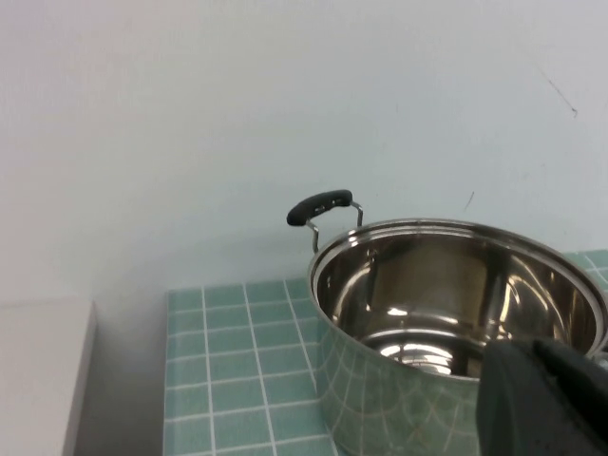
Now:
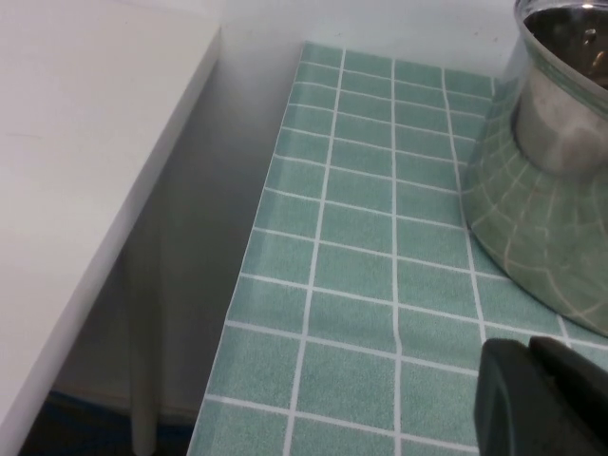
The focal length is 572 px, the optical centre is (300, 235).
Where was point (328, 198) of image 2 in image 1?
[217, 446]
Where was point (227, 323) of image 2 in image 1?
out of view
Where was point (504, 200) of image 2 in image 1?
[345, 414]
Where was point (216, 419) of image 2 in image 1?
out of view
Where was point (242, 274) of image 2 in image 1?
out of view
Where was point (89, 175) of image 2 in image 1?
out of view
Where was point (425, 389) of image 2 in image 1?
out of view
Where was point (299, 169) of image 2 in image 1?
[189, 426]
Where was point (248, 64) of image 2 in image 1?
[125, 320]
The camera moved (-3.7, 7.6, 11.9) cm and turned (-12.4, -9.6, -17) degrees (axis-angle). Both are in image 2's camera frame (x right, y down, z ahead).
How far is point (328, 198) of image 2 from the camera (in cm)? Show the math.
Same point in image 1: (217, 446)
Lens distortion: small
Without the rotation = (217, 446) rotated by (12.4, 9.6, 17) degrees = (278, 296)
Disparity in y = 296 − 198 = 98 px
Pixels from centre = 296 − 235 = 61 px
Depth = (focal length × move down − pixels from centre × move ahead) / disparity = (572 × 7.6 − 61 × 11.9) / 98 = (4347.2 − 725.9) / 98 = 3621.3 / 98 = 37.0 cm
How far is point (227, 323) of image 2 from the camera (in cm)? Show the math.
Same point in image 1: out of view, so can't triangulate
Estimated depth ≈ 28.5 cm
